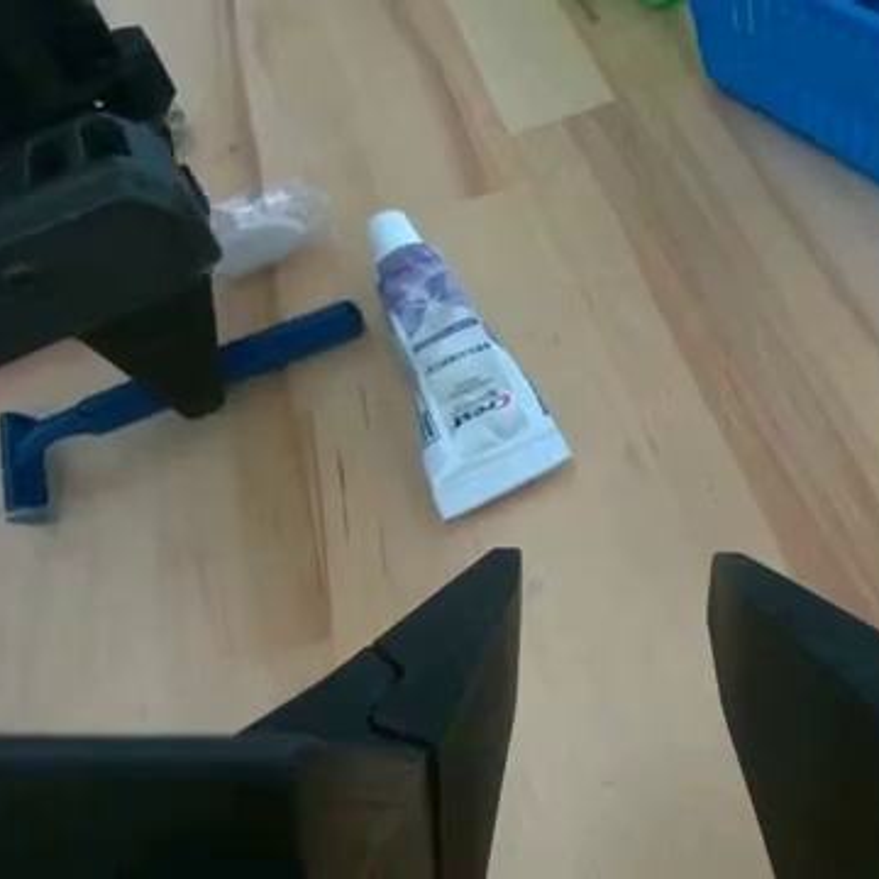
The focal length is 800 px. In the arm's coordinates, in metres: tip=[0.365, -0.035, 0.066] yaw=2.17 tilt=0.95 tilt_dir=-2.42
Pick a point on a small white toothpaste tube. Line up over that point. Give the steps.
Small white toothpaste tube: pixel (494, 448)
Going straight down, the gripper lands at: (665, 717)
Error right in the image ~ -0.039 m
Error up in the image ~ 0.068 m
Image right, in the arm's axes = (cos(yaw), sin(yaw)) = (cos(2.17), sin(2.17)) = (-0.564, 0.826)
Image up, in the arm's axes = (-sin(yaw), cos(yaw)) = (-0.826, -0.564)
Move = error right * image right + error up * image up = -0.039 * (-0.564, 0.826) + 0.068 * (-0.826, -0.564) = (-0.034, -0.071) m
New position = tip + move = (0.365, -0.035) + (-0.034, -0.071) = (0.331, -0.106) m
Length of the move = sqrt((-0.034)**2 + (-0.071)**2) = 0.079 m
Lined up before the move (within 0.02 m)? 0.079 >= 0.02, so no
